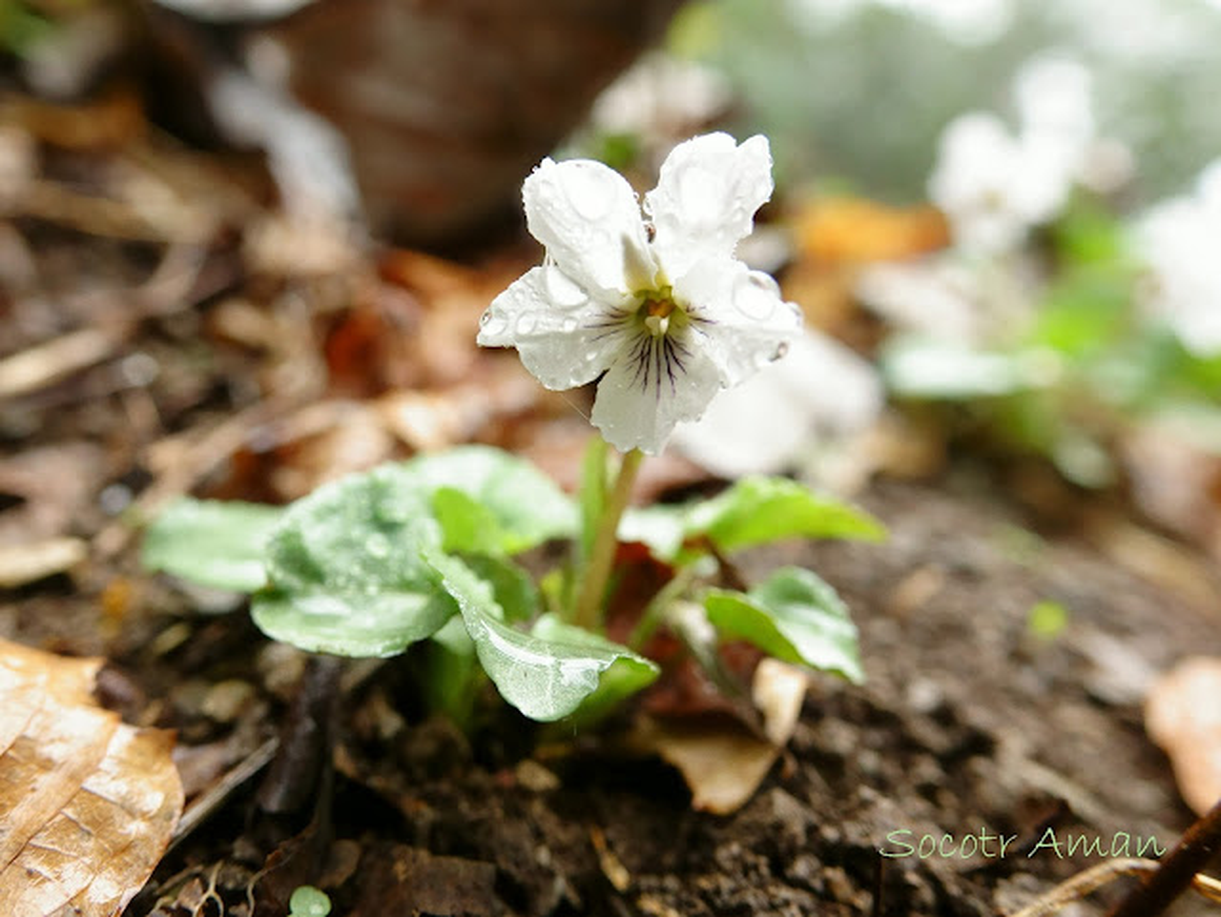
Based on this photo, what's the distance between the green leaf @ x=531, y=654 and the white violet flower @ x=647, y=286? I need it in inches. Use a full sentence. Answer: Between the green leaf @ x=531, y=654 and the white violet flower @ x=647, y=286, the distance is 0.9 inches.
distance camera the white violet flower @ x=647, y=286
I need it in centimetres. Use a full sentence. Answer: Relative to the camera, the white violet flower @ x=647, y=286 sits at a depth of 6.7 centimetres.
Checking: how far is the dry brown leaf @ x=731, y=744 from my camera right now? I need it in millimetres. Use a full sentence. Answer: The dry brown leaf @ x=731, y=744 has a depth from the camera of 78 millimetres.
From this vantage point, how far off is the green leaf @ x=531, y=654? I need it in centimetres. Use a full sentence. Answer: From the viewpoint of this photo, the green leaf @ x=531, y=654 is 6.1 centimetres away.
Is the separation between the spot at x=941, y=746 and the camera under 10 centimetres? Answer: yes
